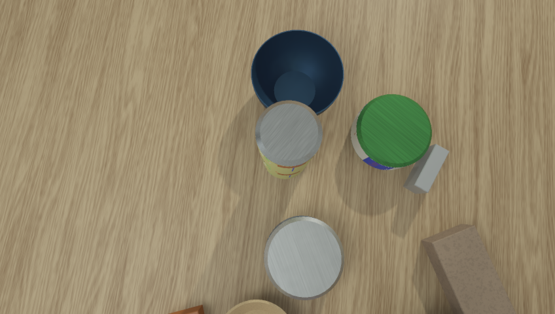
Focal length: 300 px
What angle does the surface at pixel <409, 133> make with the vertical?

90 degrees.

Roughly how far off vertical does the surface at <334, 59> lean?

7 degrees.

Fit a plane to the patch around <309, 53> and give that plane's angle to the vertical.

28 degrees.

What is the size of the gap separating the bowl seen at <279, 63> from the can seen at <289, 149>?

0.9 cm.

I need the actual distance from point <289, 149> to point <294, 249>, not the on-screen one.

13.3 cm.

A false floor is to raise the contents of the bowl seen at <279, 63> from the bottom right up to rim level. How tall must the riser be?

5.2 cm.

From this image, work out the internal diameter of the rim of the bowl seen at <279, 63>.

9.8 cm.

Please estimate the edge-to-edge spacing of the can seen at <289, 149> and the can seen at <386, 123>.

5.6 cm.

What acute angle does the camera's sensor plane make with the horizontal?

9 degrees.

